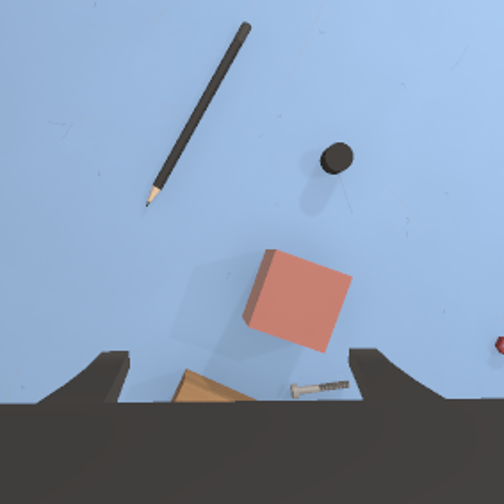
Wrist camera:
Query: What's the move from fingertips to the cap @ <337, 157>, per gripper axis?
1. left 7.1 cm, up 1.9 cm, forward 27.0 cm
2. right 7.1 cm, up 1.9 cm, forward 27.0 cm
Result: 2
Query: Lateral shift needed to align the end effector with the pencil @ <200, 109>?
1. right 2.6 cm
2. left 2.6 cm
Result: 2
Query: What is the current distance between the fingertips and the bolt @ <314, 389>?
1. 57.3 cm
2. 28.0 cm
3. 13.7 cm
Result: 2
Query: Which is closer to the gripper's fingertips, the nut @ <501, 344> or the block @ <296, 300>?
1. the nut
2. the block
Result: 2
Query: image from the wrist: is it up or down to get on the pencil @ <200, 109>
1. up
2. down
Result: 1
